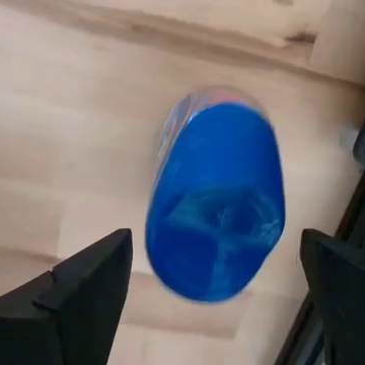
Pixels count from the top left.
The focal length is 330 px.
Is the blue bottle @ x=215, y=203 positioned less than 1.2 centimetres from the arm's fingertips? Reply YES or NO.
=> NO
